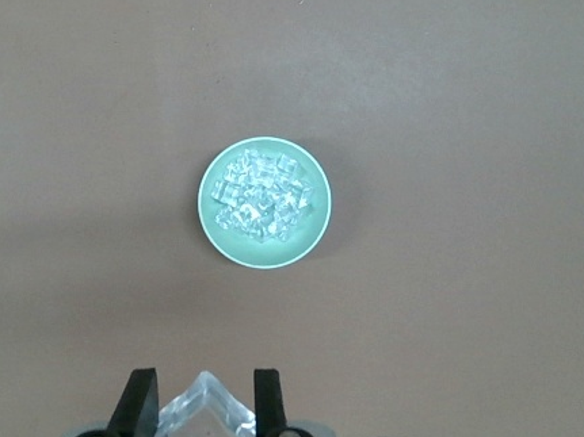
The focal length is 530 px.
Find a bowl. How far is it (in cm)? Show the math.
Position in the image: (243, 250)
Edge pixels: (198, 202), (331, 202)
Apparent size = 331 - 198 = 133 px
Physical size ~ 13.7 cm
Distance = focal length * physical size / apparent size = 530 * 13.7 / 133 = 54.6 cm
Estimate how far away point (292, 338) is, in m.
0.605
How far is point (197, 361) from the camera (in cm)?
61.4
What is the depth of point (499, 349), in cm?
59.6
